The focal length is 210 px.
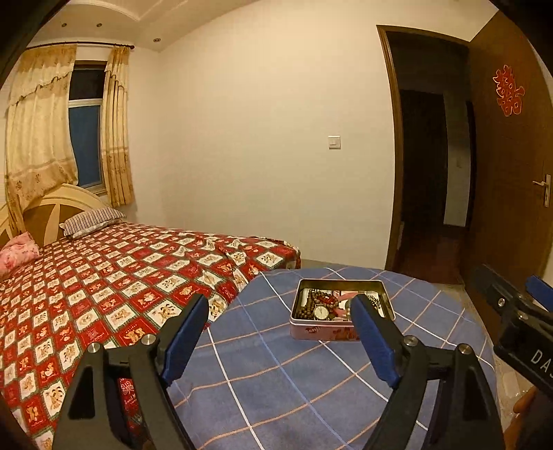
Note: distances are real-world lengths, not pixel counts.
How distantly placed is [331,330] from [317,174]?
4.325 ft

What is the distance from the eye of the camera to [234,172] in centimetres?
173.7

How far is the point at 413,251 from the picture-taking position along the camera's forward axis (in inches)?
79.74

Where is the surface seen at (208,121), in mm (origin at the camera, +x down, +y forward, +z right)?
(-1071, 1660, -641)

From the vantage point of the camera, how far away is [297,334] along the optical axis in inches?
14.24

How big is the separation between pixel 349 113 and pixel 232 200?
3.952 ft

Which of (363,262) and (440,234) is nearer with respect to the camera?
(363,262)

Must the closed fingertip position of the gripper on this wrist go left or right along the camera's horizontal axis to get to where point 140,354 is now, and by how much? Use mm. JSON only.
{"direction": "left", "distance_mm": 55}

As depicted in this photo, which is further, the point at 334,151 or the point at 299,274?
the point at 334,151

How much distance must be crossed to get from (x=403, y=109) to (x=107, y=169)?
364.8 centimetres

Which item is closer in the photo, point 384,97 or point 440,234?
point 384,97

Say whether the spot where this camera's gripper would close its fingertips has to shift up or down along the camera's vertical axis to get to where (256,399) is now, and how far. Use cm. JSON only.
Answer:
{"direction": "down", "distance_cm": 19.5}

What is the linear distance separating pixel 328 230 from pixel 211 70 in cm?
183.1

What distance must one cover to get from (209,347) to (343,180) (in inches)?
54.48

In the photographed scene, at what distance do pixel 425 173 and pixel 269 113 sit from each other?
2.308 metres

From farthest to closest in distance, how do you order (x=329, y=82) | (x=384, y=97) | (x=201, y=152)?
(x=201, y=152), (x=329, y=82), (x=384, y=97)

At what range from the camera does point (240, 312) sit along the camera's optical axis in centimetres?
43.3

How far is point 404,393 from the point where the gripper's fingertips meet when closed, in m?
0.095

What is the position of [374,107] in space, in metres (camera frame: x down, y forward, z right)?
(-0.903, 1.160, 0.662)

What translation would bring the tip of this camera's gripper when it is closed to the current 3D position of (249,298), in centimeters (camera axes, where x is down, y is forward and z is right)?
(10.5, 34.7, -6.8)

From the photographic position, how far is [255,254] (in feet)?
2.373

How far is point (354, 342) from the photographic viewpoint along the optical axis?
0.340 meters

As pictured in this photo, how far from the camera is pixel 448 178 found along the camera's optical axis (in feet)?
7.334

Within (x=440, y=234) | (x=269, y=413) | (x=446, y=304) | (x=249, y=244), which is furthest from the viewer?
(x=440, y=234)

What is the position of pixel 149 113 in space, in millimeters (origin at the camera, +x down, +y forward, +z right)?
(-1402, 1761, -1449)

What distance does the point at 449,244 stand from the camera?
2132 mm

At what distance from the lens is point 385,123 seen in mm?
1169
